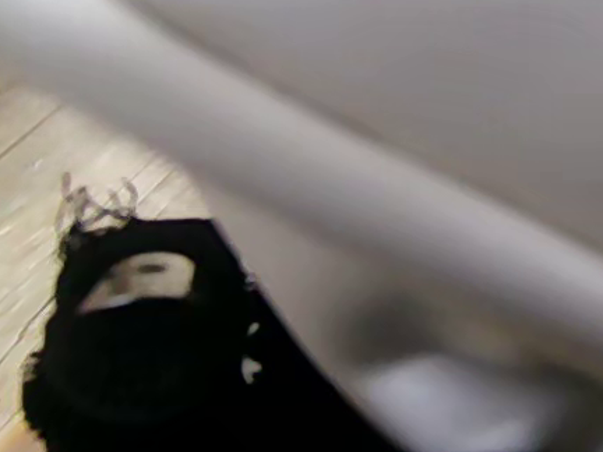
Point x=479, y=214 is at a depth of 0.070 m.
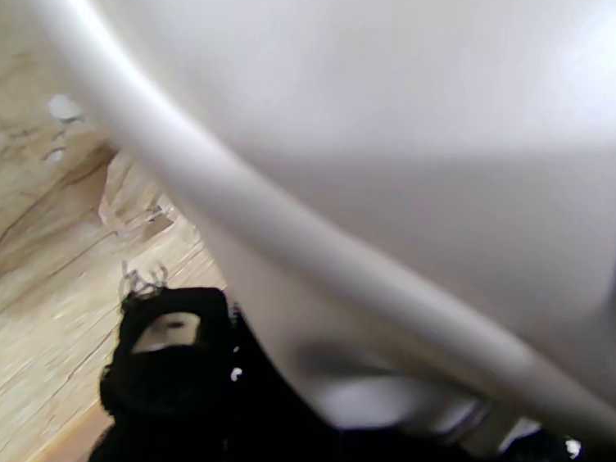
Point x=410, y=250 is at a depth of 0.071 m.
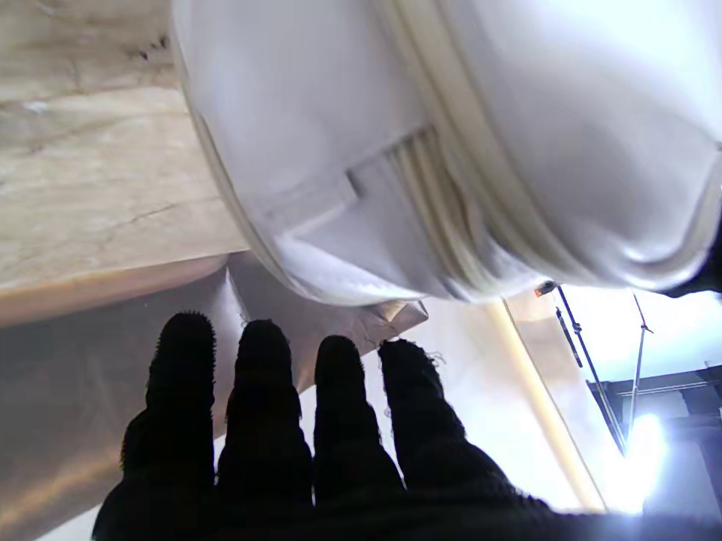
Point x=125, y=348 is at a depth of 0.439 m.
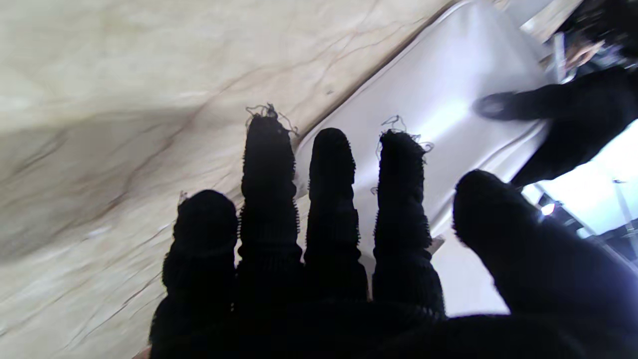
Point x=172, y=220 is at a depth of 0.207 m.
